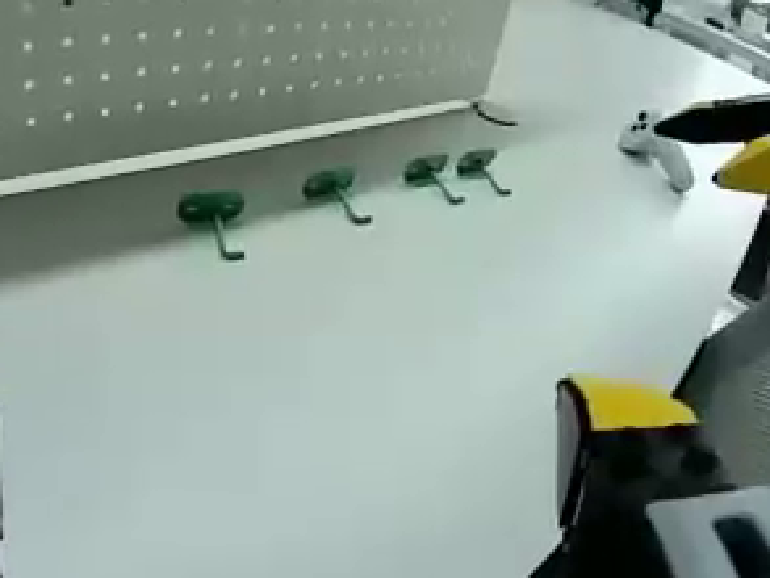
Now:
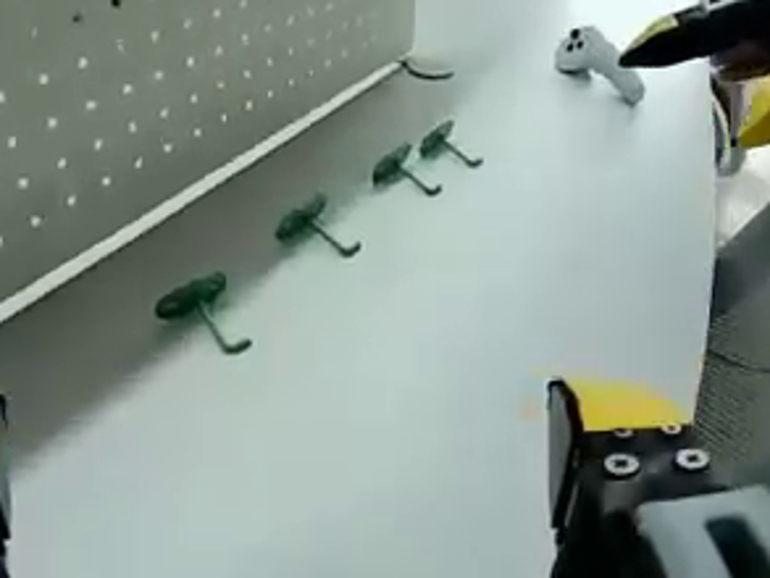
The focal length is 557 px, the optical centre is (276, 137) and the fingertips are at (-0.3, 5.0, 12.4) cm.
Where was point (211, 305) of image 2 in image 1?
[226, 222]
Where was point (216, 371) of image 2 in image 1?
[208, 268]
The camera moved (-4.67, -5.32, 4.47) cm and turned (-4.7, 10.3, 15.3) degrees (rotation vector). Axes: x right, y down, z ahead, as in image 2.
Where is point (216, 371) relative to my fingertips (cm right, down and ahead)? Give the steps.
Match in image 1: (208, 268)
Lens distortion: too large to triangulate
Depth by eye: about 26.6 cm
Right of the camera: about -3.0 cm
Down from the camera: about 12.0 cm
Offset = (right, down, depth) - fingertips = (-3.0, 12.0, 26.6) - (-0.3, 5.0, 12.4) = (-2.7, 7.0, 14.2) cm
Between the fingers? no
